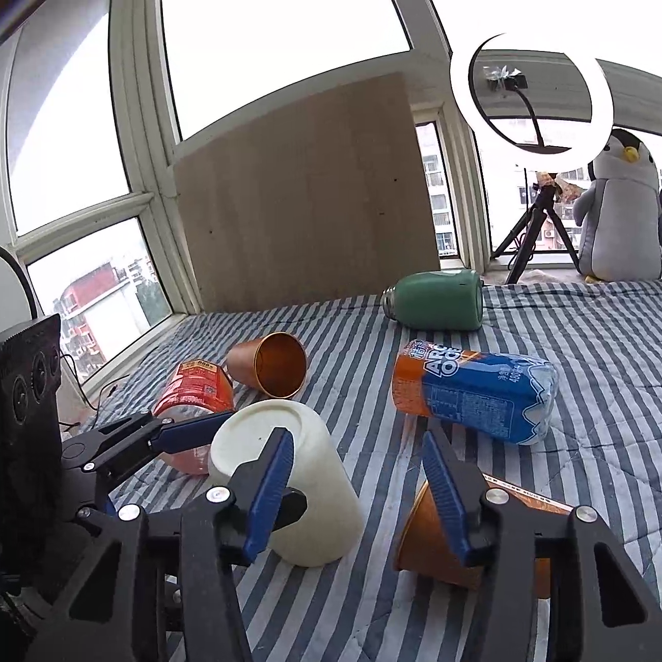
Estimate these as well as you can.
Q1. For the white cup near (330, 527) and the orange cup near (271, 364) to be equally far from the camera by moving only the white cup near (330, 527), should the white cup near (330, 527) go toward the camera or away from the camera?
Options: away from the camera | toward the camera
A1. away from the camera

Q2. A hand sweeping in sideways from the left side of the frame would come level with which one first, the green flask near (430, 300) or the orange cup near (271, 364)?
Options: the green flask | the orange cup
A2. the orange cup

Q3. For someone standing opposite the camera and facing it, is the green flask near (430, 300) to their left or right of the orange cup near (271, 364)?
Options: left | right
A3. left

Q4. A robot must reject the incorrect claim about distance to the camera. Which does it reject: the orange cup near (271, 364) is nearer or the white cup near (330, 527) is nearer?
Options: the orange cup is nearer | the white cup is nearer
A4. the orange cup is nearer

